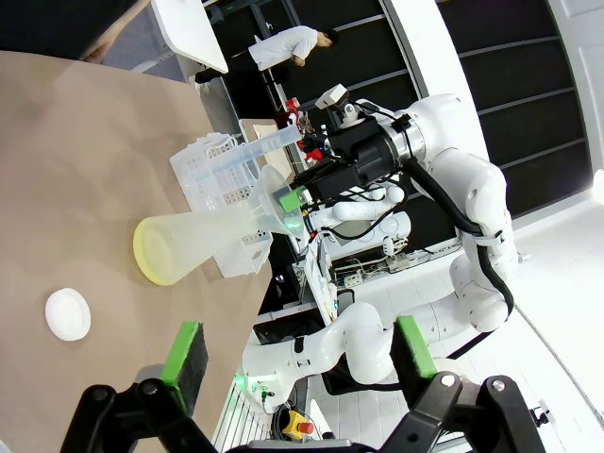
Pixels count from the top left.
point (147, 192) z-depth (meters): 0.513
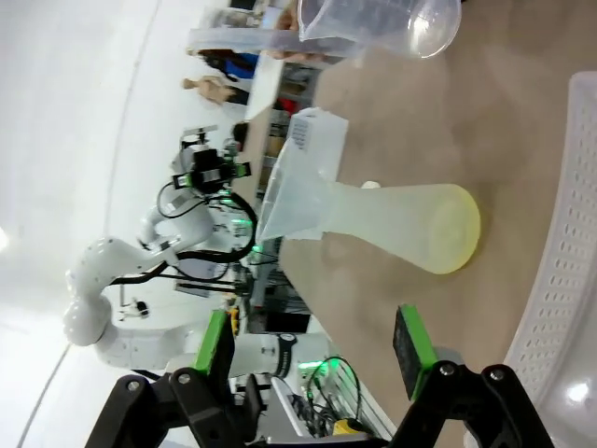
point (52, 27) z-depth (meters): 2.891
